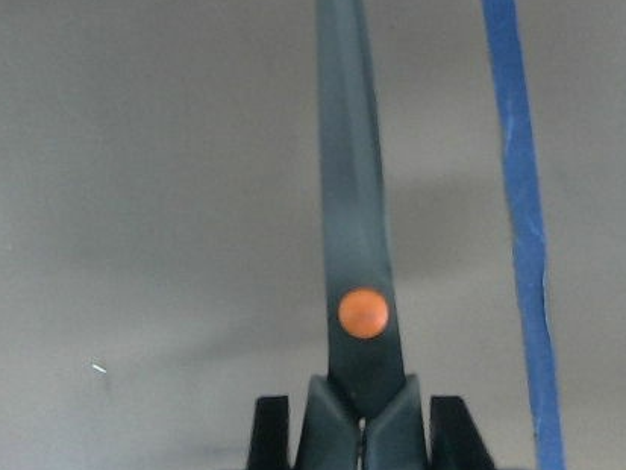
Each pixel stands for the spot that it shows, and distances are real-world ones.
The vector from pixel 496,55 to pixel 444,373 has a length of 11.2 centimeters.
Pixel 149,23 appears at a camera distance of 22.3 centimeters.
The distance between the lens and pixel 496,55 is 22.1 centimeters.
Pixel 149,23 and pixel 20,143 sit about 6.1 centimeters from each other.
